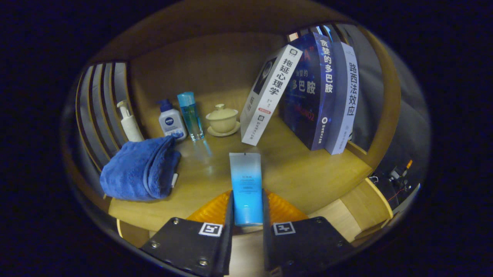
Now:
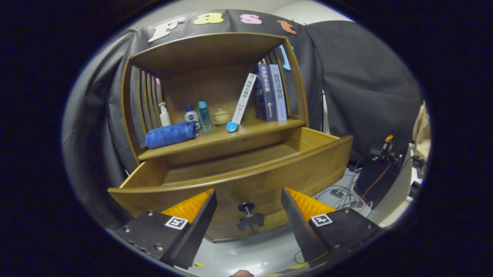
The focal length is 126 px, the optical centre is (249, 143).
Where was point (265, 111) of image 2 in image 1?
[311, 128]
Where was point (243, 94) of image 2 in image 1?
[272, 87]
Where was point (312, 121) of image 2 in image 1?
hidden
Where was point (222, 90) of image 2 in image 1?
[226, 69]
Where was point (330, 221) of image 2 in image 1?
on the gripper
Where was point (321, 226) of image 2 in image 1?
on the gripper
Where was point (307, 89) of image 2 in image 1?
hidden
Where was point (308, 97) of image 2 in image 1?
hidden
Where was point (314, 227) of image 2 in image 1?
on the gripper
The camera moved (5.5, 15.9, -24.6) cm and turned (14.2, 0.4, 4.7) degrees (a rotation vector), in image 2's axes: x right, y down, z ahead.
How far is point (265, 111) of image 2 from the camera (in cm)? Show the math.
Same point in image 1: (311, 128)
Lens distortion: too large to triangulate
Depth by eye: about 47.2 cm
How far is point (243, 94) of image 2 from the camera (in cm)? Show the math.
Same point in image 1: (272, 87)
Lens distortion: too large to triangulate
Depth by eye: about 46.5 cm
